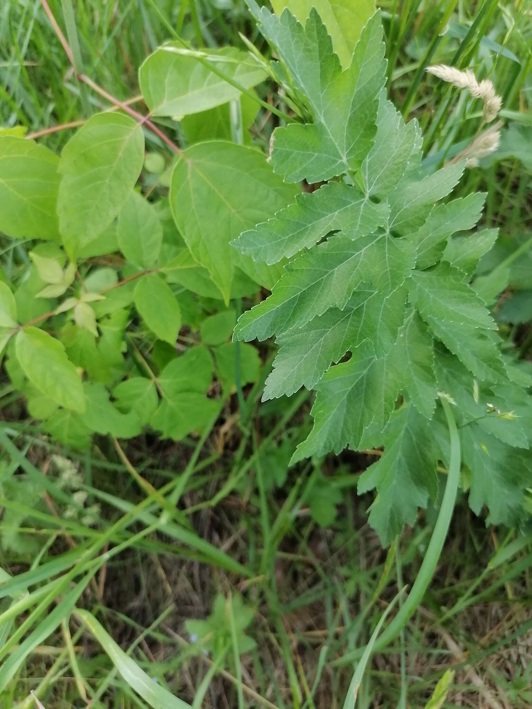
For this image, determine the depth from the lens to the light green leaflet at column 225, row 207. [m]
0.344 m
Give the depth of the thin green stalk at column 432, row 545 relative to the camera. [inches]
12.9 in
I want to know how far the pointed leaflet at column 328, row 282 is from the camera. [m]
0.277 m
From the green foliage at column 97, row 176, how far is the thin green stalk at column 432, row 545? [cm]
25.3 cm
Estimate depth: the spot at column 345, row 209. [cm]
28.0 cm
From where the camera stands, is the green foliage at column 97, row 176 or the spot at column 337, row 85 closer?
The spot at column 337, row 85
